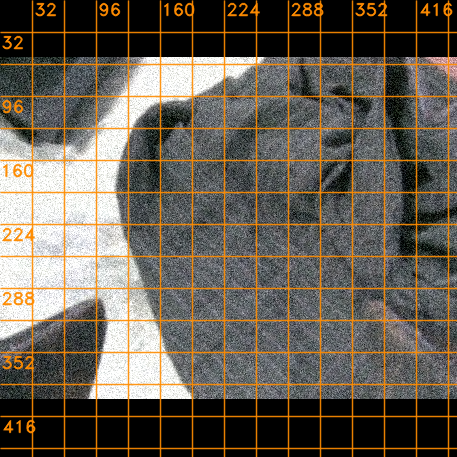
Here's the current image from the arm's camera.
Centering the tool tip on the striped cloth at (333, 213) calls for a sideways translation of 6.0 cm right.
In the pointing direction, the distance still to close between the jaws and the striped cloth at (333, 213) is 13.6 cm.
